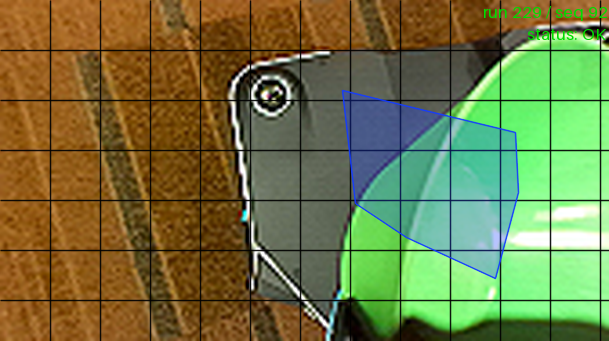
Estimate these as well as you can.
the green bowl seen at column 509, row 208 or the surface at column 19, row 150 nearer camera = the green bowl seen at column 509, row 208
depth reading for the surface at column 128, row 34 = 0.706m
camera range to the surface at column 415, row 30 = 0.802m
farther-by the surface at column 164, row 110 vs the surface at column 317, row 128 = 0.252m
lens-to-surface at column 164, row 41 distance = 0.714m
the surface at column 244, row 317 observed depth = 0.697m
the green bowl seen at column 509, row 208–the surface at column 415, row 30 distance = 0.741m
